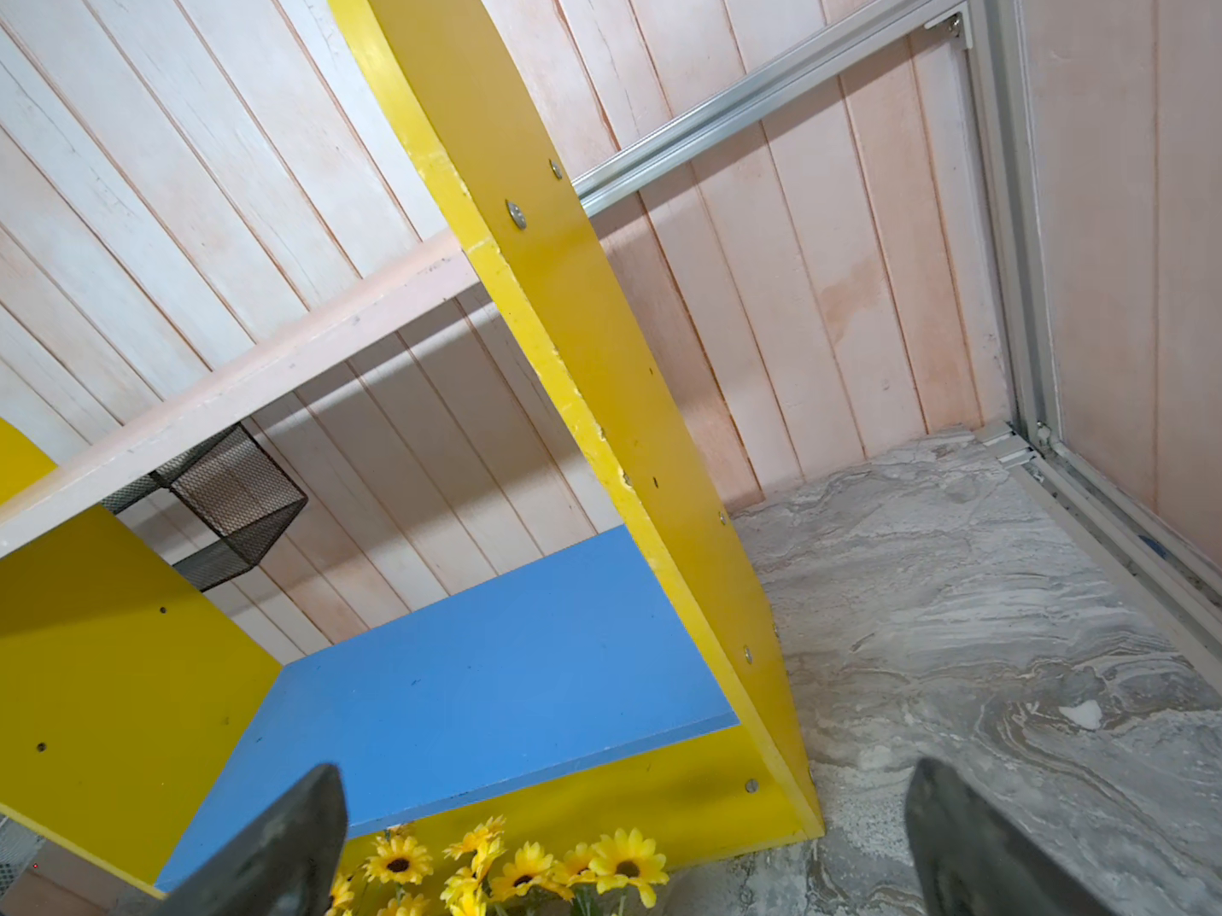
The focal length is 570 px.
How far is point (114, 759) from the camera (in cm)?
45.0
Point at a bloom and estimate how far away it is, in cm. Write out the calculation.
Position in the image: (625, 862)
Edges: (594, 853), (667, 875)
Size in pixels = √((667 − 594)² + (875 − 853)²) = 76 px
Physical size ≈ 3.7 cm
Distance = focal length × physical size / size in pixels = 570 × 3.7 / 76 = 27.8 cm
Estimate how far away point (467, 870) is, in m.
0.317
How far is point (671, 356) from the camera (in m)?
0.603
